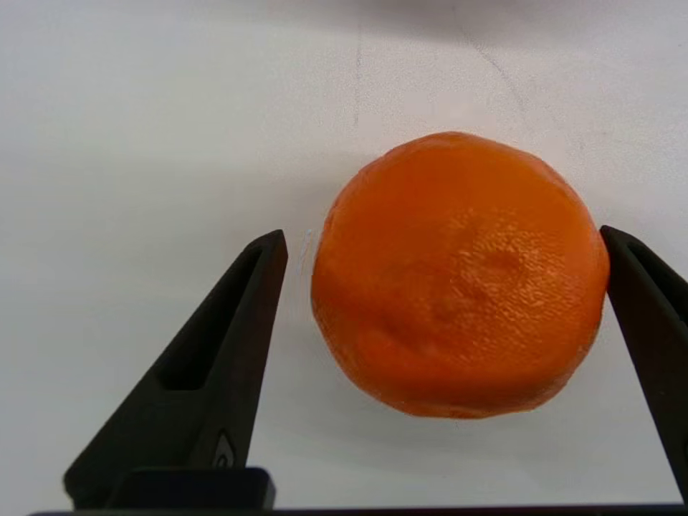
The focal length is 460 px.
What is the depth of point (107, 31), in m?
0.156
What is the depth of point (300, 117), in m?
0.158
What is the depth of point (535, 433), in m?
0.173
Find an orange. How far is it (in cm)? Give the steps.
Position in the image: (459, 274)
Endpoints: (319, 243), (600, 315)
Apparent span = sqrt((600 - 319)^2 + (315 - 243)^2) = 290 px
Actual span: about 6.2 cm
Distance from the camera = focal length * actual span / apparent span = 460 * 6.2 / 290 = 9.8 cm
